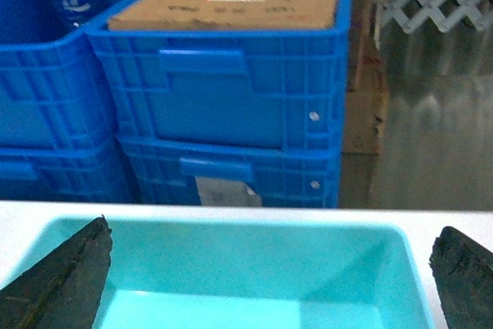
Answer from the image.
By my estimate, the blue box at pixel <377, 238> is 0.329 meters from the camera.
The blue box at pixel <377, 238> is positioned to the gripper's right.
